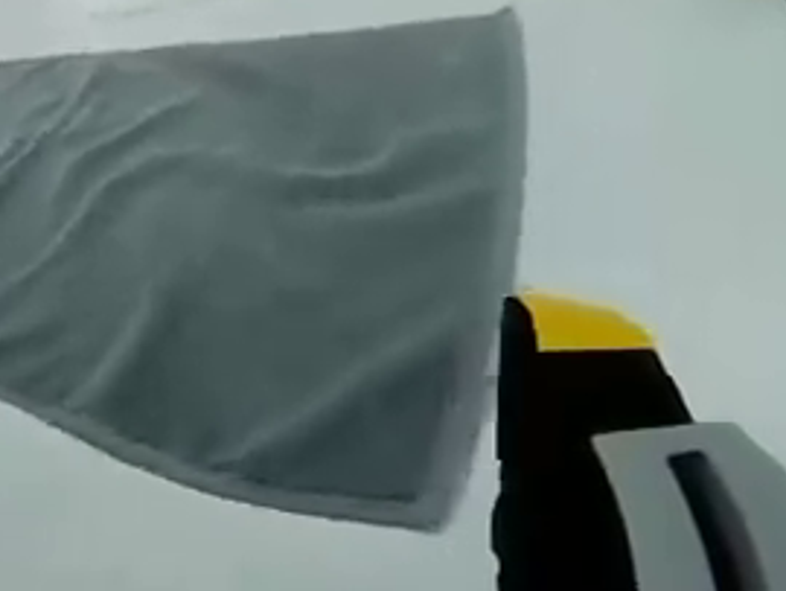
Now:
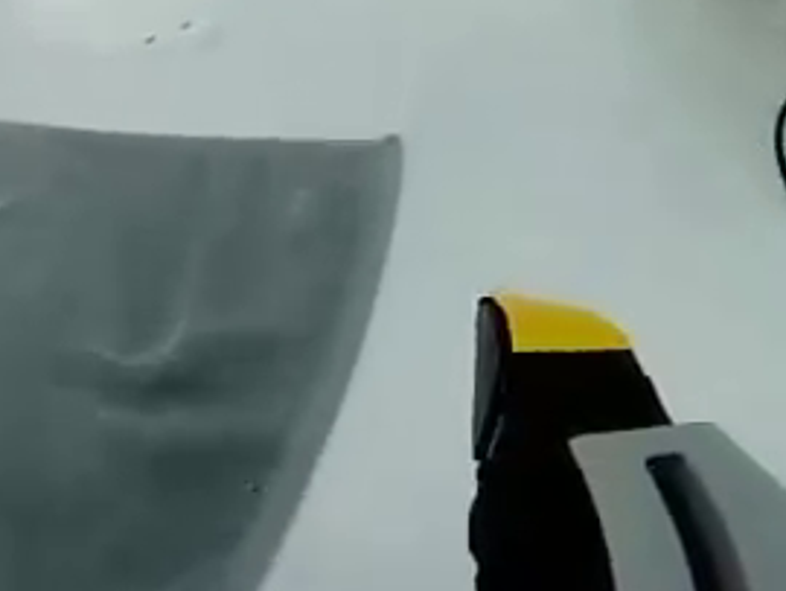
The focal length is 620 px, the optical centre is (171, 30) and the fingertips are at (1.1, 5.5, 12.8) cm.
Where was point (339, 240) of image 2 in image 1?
[488, 83]
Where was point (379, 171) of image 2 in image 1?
[503, 33]
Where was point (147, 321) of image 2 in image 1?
[328, 166]
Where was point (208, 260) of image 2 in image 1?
[376, 114]
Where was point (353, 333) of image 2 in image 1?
[516, 151]
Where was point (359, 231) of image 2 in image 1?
[502, 76]
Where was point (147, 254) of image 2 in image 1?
[330, 112]
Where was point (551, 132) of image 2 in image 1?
out of view
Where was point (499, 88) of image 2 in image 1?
out of view
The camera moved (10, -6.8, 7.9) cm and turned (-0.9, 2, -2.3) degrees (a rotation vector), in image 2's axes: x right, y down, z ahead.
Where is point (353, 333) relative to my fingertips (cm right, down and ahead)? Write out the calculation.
In image 1: (516, 151)
Lens distortion: too large to triangulate
Estimated depth ≈ 22.4 cm
Right of the camera ≈ 7.5 cm
Down from the camera ≈ 12.4 cm
Offset = (right, down, depth) - fingertips = (7.5, 12.4, 22.4) - (1.1, 5.5, 12.8) = (6.4, 6.9, 9.6) cm
Between the fingers? no
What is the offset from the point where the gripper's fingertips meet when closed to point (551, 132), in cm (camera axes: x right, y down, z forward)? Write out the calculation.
In image 1: out of view, so can't triangulate
Estimated depth ≈ 27.5 cm
Right of the camera ≈ 19.8 cm
Down from the camera ≈ 5.3 cm
Offset = (right, down, depth) - fingertips = (19.8, 5.3, 27.5) - (1.1, 5.5, 12.8) = (18.7, -0.2, 14.7) cm
Between the fingers? no
